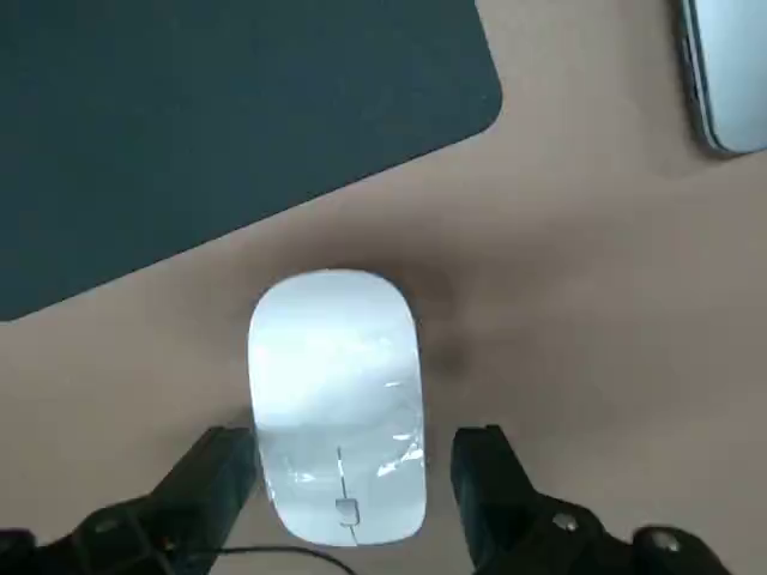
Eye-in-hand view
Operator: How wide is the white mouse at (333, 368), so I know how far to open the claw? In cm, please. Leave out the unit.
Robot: 5.7
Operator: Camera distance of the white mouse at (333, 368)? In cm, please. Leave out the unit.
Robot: 15.0
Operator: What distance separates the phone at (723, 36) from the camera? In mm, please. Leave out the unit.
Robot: 133
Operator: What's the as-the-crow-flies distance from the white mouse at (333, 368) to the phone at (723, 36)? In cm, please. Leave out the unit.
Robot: 15.2
